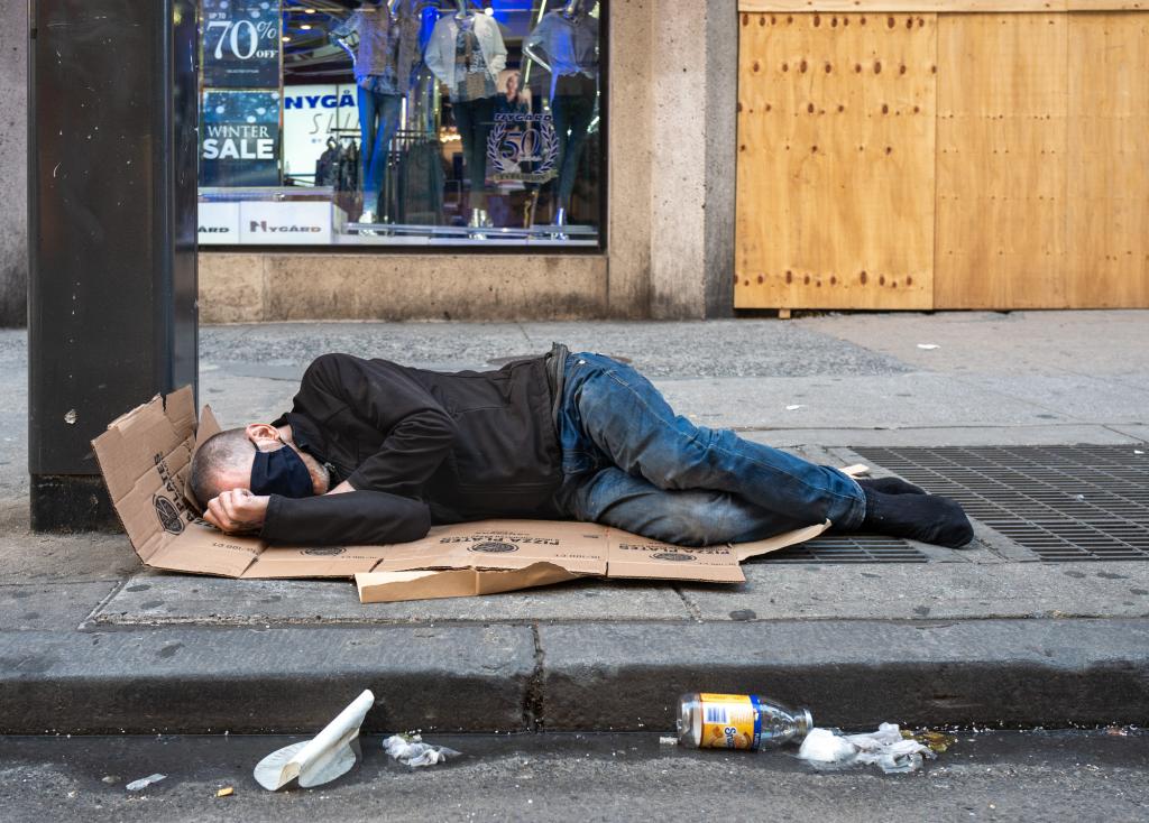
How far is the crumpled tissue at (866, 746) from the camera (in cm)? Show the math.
Edges: (800, 744), (935, 755)
Real span ≈ 28.4 cm
Apparent span = √((935 - 800)² + (755 - 744)²) = 135 px
Focal length ≈ 1310 px
Depth = focal length · real span / apparent span = 1310 · 28.4 / 135 = 275.6 cm
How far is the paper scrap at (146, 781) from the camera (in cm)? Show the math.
Edges: (126, 789), (166, 776)
Real span ≈ 8.4 cm
Apparent span = √((166 - 126)² + (789 - 776)²) = 42 px
Depth = focal length · real span / apparent span = 1310 · 8.4 / 42 = 262.0 cm
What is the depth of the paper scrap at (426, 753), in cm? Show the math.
Edges: (382, 744), (460, 753)
Real span ≈ 16.4 cm
Apparent span = √((460 - 382)² + (753 - 744)²) = 79 px
Depth = focal length · real span / apparent span = 1310 · 16.4 / 79 = 271.9 cm
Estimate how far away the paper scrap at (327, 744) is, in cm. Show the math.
Edges: (254, 779), (375, 698)
Real span ≈ 29.2 cm
Apparent span = √((375 - 254)² + (779 - 698)²) = 146 px
Depth = focal length · real span / apparent span = 1310 · 29.2 / 146 = 262.0 cm
